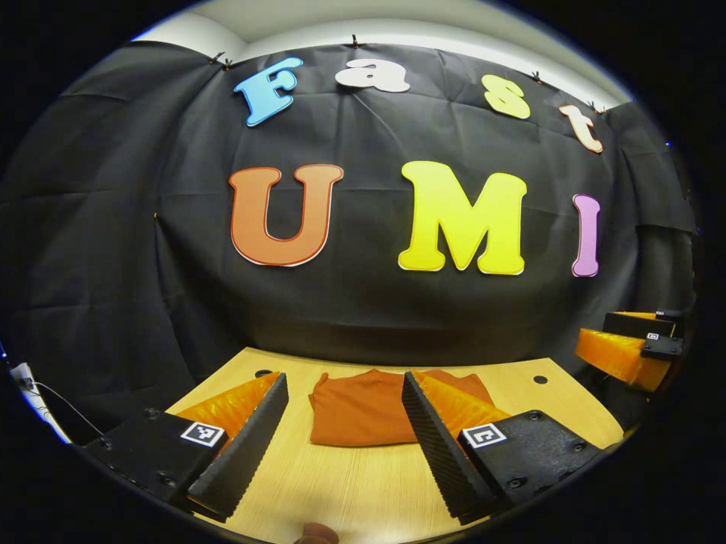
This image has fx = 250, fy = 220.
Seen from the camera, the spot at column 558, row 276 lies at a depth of 533 millimetres.
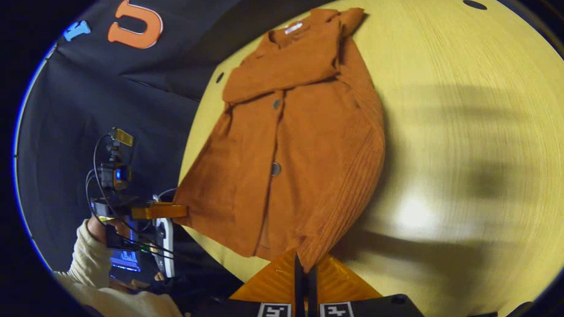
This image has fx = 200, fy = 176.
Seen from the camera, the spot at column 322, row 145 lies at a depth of 244 millimetres.
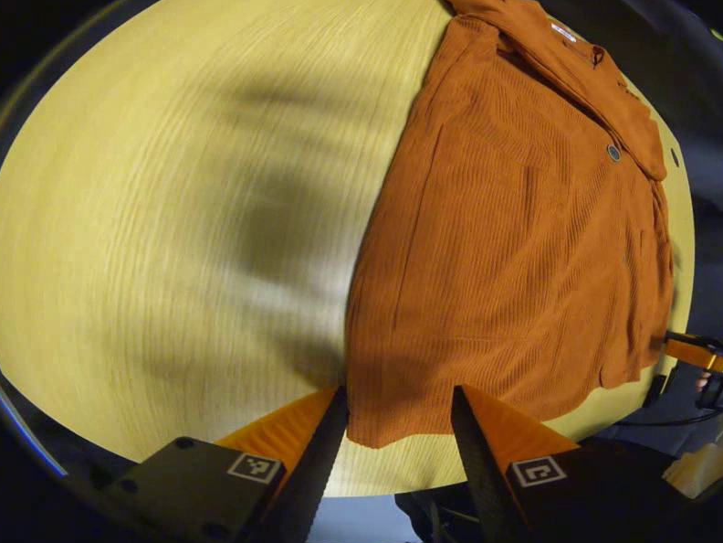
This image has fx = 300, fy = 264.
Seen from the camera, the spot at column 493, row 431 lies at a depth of 83 millimetres.
